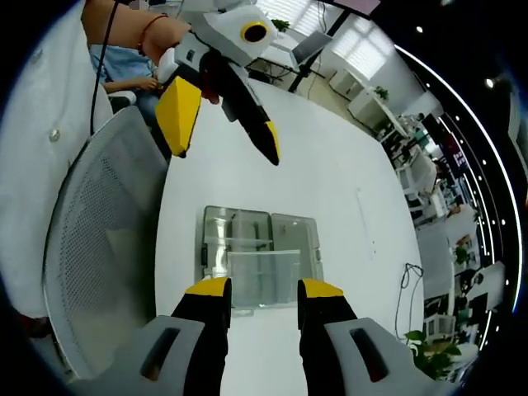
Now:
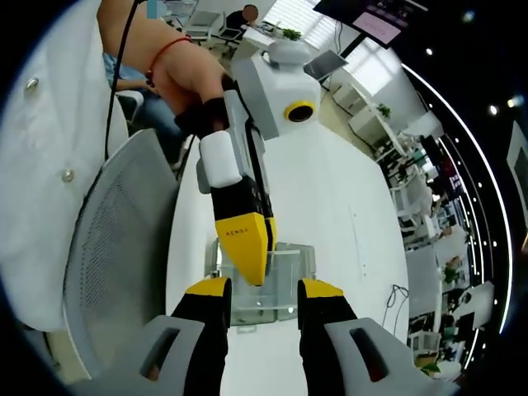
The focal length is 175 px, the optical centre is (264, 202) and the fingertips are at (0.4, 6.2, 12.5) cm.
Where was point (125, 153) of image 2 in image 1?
[110, 127]
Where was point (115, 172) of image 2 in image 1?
[100, 144]
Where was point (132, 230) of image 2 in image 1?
[118, 207]
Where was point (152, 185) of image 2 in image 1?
[138, 162]
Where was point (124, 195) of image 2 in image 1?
[109, 170]
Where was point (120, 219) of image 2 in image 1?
[105, 195]
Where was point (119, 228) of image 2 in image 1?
[104, 203]
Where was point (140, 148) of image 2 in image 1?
[125, 124]
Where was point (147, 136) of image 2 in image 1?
[131, 113]
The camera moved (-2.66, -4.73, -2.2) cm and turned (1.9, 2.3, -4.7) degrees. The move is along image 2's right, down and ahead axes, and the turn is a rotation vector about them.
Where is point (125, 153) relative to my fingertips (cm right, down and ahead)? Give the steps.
Match in image 1: (110, 127)
Lens distortion: too large to triangulate
Depth by eye ≈ 16.8 cm
Right of the camera ≈ -18.0 cm
Down from the camera ≈ -6.3 cm
From the fingertips = (right, down, depth) - fingertips = (-18.0, -6.3, 16.8) - (0.4, 6.2, 12.5) = (-18.4, -12.5, 4.3) cm
If I closed now, would that point be between the fingertips? no
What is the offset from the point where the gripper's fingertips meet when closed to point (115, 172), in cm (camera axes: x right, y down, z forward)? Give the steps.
Match in image 1: (100, 144)
Lens distortion: too large to triangulate
Depth by eye ≈ 15.9 cm
Right of the camera ≈ -18.7 cm
Down from the camera ≈ -3.8 cm
From the fingertips = (right, down, depth) - fingertips = (-18.7, -3.8, 15.9) - (0.4, 6.2, 12.5) = (-19.1, -10.0, 3.4) cm
If I closed now, would that point be between the fingertips? no
